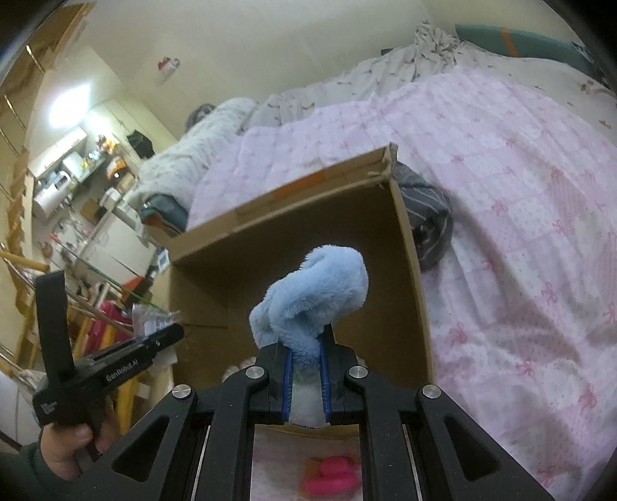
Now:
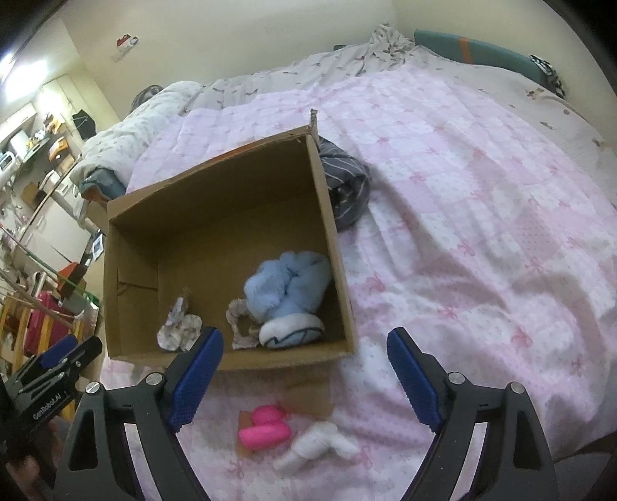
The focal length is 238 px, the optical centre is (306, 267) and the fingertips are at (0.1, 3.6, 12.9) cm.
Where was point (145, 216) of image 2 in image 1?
[212, 258]
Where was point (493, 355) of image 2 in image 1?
[560, 418]
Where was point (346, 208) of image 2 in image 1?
[429, 247]
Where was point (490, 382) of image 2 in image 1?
[551, 447]
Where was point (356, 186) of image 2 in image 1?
[439, 223]
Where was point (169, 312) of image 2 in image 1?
[238, 351]
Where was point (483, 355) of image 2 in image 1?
[552, 419]
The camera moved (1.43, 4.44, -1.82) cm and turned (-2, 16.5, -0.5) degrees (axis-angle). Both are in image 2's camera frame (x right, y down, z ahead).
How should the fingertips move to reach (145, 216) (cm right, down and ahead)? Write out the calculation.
In image 1: (212, 258)
Lens distortion: too large to triangulate
Depth ≈ 24.7 cm
Right of the camera ≈ -20.6 cm
Down from the camera ≈ -6.5 cm
From the fingertips = (right, down, depth) - fingertips = (-20.6, -6.5, 24.7) - (0.1, 3.6, 12.9) = (-20.7, -10.1, 11.8) cm
If I closed now, would that point be between the fingertips? no
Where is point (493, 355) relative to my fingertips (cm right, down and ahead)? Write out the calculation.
In image 1: (560, 418)
Lens distortion: too large to triangulate
Depth ≈ 14.5 cm
Right of the camera ≈ 15.9 cm
Down from the camera ≈ 7.5 cm
From the fingertips = (right, down, depth) - fingertips = (15.9, 7.5, 14.5) - (0.1, 3.6, 12.9) = (15.8, 3.9, 1.6) cm
If I closed now, would that point be between the fingertips? no
